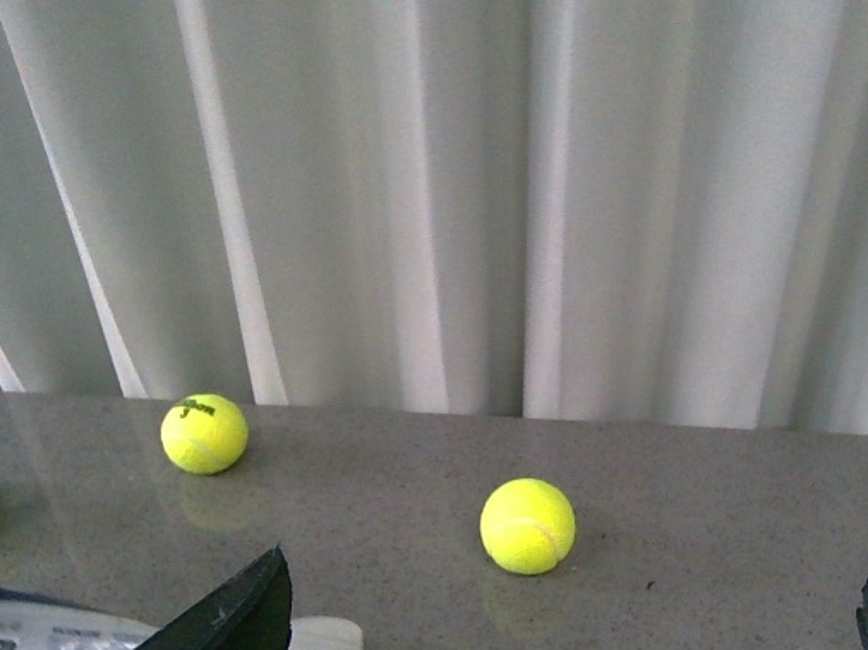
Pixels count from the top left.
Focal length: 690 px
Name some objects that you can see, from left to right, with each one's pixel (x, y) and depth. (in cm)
1. yellow tennis ball: [203, 434], 57.0 cm
2. yellow tennis ball: [527, 525], 46.4 cm

